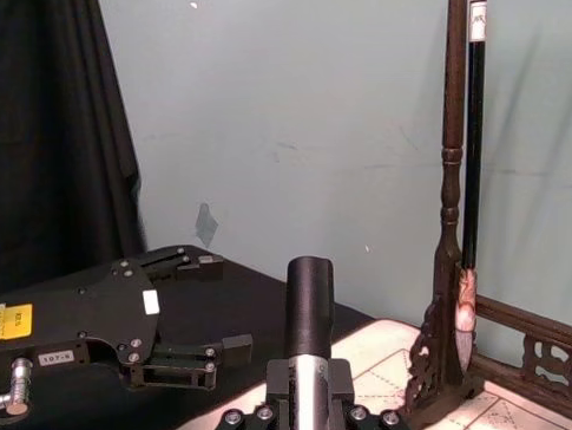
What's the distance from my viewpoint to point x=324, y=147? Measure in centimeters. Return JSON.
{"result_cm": 54.3}

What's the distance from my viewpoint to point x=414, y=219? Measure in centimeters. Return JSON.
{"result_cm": 47.5}

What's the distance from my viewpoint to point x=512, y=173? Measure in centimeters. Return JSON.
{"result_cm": 39.7}

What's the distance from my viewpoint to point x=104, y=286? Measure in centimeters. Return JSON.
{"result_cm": 29.1}

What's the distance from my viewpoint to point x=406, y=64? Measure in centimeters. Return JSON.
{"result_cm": 44.5}

